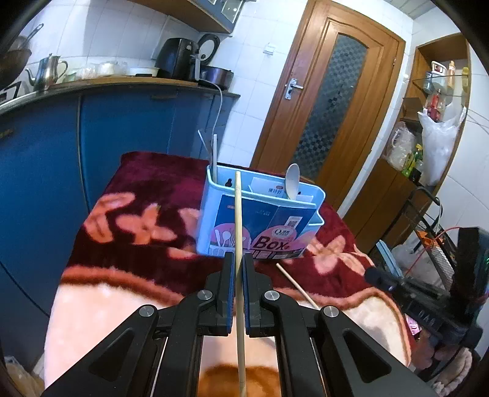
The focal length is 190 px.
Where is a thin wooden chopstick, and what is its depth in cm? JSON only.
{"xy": [238, 214], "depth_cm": 13.8}
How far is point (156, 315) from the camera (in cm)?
6.3
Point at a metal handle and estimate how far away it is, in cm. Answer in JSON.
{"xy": [292, 84], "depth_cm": 112.2}
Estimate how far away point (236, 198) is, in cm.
14.5
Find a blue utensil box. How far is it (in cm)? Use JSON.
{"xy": [279, 226], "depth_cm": 23.7}
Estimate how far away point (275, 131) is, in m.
1.35
